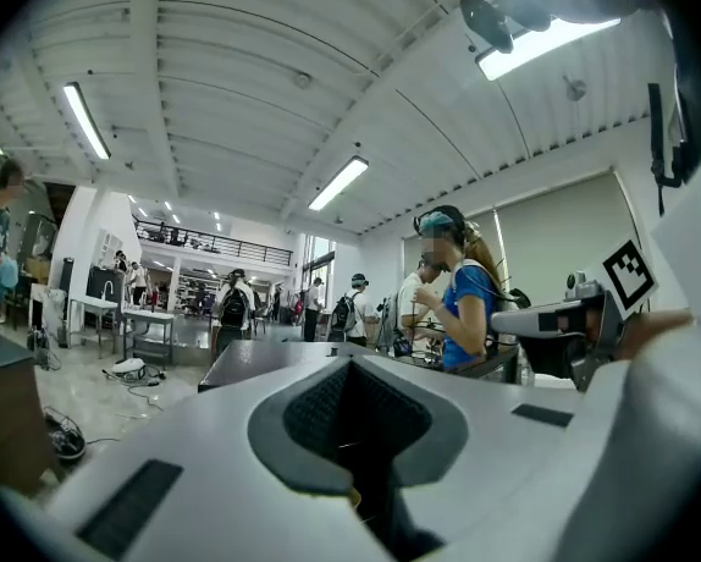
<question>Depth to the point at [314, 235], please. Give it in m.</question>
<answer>3.610m</answer>
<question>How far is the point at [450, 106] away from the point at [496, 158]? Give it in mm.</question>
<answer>990mm</answer>
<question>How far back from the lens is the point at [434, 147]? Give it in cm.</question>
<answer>162.9cm</answer>
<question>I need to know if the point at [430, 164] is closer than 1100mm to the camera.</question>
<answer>no</answer>
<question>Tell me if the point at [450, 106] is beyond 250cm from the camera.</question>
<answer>no</answer>
